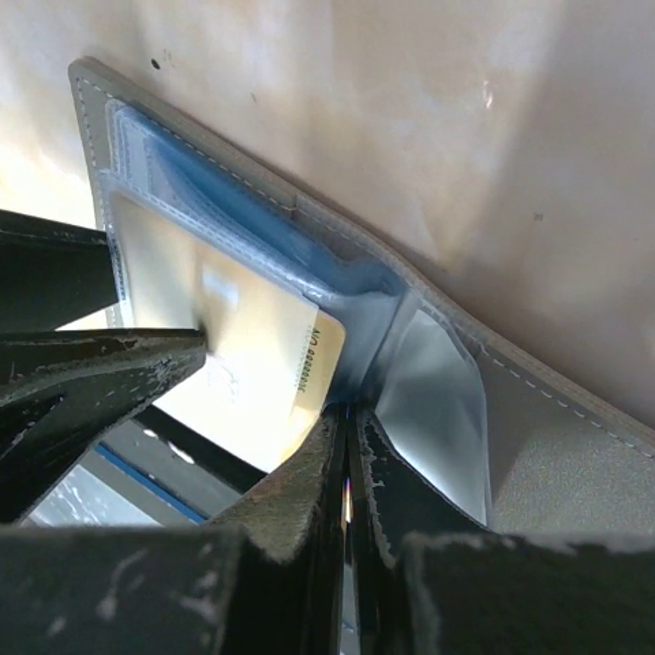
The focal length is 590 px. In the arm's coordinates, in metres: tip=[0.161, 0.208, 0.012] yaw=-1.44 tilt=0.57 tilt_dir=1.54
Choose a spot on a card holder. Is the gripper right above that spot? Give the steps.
Card holder: at (535, 456)
Where the gripper would land: (355, 404)
Gap right in the image ~ 0.045 m
Gap up in the image ~ 0.022 m, after correcting for the viewing angle (in raw pixels, the point is below the landing spot)
Image right, in the arm's axes = (cos(yaw), sin(yaw)) = (cos(-1.44), sin(-1.44)) = (0.130, -0.991)
Image up, in the arm's axes = (-sin(yaw), cos(yaw)) = (0.991, 0.130)
Move = gap right * image right + gap up * image up = 0.045 * (0.130, -0.991) + 0.022 * (0.991, 0.130) = (0.028, -0.042) m
Goal = tip + move = (0.161, 0.208) + (0.028, -0.042) = (0.189, 0.166) m
Distance to move = sqrt(0.028**2 + (-0.042)**2) = 0.050 m
Lined up (within 0.02 m)? 0.050 >= 0.02, so no
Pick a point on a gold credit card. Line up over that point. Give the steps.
Gold credit card: at (250, 401)
Where the gripper would land: (355, 404)
Gap right in the image ~ -0.028 m
Gap up in the image ~ -0.007 m
Image right, in the arm's axes = (cos(yaw), sin(yaw)) = (cos(-1.44), sin(-1.44)) = (0.130, -0.991)
Image up, in the arm's axes = (-sin(yaw), cos(yaw)) = (0.991, 0.130)
Move = gap right * image right + gap up * image up = -0.028 * (0.130, -0.991) + (-0.007) * (0.991, 0.130) = (-0.011, 0.027) m
Goal = tip + move = (0.161, 0.208) + (-0.011, 0.027) = (0.150, 0.235) m
Distance to move = sqrt((-0.011)**2 + 0.027**2) = 0.029 m
Lined up before moving (within 0.02 m)? 0.029 >= 0.02, so no
